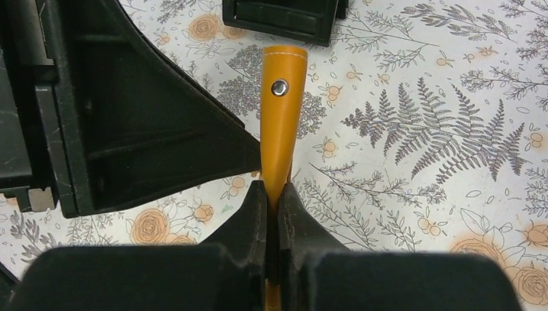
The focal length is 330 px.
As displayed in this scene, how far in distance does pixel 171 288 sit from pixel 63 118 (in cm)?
9.5

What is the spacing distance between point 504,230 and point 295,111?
24.1cm

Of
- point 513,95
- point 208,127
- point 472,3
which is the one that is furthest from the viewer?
point 472,3

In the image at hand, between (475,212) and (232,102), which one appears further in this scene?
(232,102)

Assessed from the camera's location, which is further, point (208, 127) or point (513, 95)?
point (513, 95)

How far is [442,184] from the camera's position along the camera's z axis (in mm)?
286

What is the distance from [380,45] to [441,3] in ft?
0.265

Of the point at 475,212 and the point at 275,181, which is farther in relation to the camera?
the point at 475,212

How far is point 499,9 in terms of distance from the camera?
32.7 centimetres

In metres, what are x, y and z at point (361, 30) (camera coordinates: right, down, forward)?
(0.094, -0.134, 0.350)

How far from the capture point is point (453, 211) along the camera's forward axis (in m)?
0.277

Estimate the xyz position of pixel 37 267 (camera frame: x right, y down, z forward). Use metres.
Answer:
(-0.024, 0.012, 0.034)

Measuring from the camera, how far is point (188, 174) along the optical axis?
14.6cm

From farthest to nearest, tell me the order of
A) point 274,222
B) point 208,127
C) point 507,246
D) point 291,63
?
point 507,246 > point 208,127 > point 291,63 > point 274,222

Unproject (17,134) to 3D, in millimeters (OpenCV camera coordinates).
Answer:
(-81, -7, 104)

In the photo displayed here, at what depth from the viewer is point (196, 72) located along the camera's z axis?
0.373 m

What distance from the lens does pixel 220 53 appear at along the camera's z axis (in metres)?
0.375

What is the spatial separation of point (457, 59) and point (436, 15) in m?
0.056

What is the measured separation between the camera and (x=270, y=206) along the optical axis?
11.0 cm

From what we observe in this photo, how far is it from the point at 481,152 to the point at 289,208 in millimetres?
253

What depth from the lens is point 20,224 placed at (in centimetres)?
35.6

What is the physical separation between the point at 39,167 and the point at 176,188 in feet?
0.160

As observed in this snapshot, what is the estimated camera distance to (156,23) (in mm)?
409
